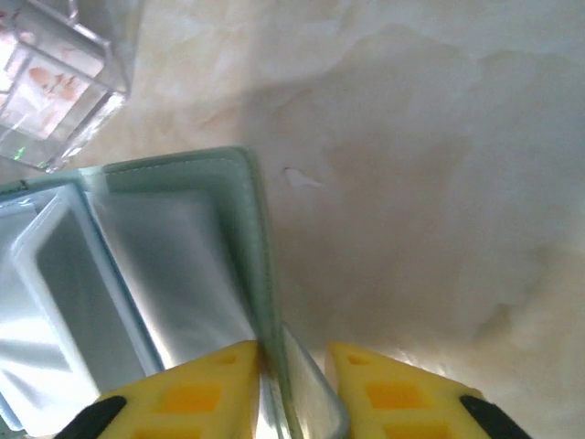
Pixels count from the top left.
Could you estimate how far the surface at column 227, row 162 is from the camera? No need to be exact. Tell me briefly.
10 cm or so.
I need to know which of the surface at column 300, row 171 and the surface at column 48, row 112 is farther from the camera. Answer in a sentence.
The surface at column 48, row 112 sits farther back.
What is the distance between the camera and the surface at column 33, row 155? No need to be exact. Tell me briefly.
24 cm or so.
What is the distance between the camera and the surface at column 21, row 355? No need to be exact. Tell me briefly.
Looks like 14 cm.
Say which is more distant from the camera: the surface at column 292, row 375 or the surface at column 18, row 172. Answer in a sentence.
The farther one is the surface at column 18, row 172.
